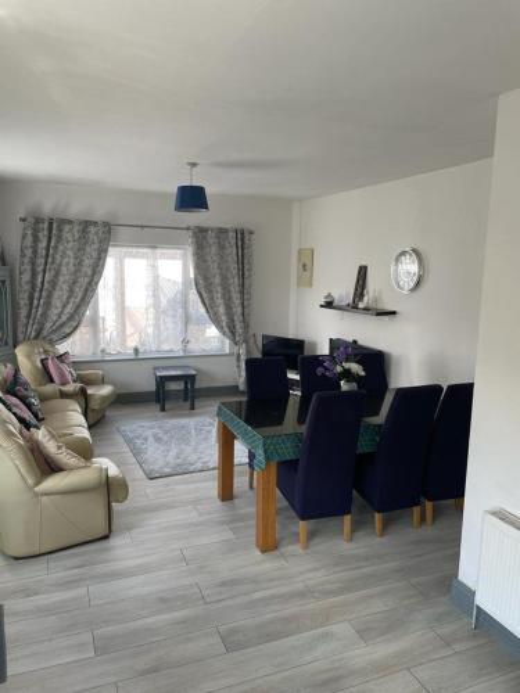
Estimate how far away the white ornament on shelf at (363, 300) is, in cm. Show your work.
Edges: (366, 288), (362, 310)
Actual size ~ 24.5 cm
Apparent size = sqrt((366 - 362)**2 + (310 - 288)**2) = 22 px
Focal length ~ 510 px
Distance = focal length * actual size / apparent size = 510 * 24.5 / 22 = 568.0 cm
